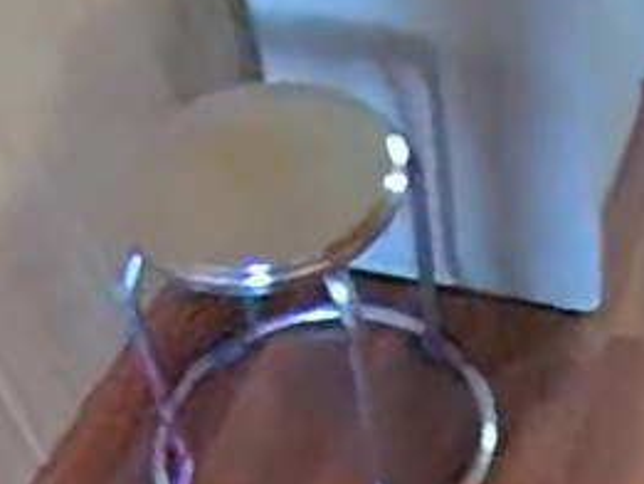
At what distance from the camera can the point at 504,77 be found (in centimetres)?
148.1

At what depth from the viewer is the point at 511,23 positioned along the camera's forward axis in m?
1.45

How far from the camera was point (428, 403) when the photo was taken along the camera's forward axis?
67.81 inches

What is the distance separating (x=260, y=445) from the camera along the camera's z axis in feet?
5.73

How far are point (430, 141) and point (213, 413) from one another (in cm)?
41.7

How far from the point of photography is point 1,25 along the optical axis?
1711 mm

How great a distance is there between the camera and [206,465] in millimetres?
1755

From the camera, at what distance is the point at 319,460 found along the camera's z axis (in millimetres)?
1738

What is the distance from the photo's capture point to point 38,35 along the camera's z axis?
5.666ft

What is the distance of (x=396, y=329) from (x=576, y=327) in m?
0.21

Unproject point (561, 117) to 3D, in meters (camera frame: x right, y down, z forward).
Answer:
(0.250, -0.130, 1.532)

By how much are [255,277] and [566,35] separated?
0.41 m

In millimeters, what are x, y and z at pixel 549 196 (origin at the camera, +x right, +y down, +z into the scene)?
(249, -49, 1610)

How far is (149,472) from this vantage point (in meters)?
1.61

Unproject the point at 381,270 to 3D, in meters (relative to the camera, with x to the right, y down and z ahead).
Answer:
(0.067, 0.032, 1.677)

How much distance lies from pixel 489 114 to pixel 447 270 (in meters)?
0.23
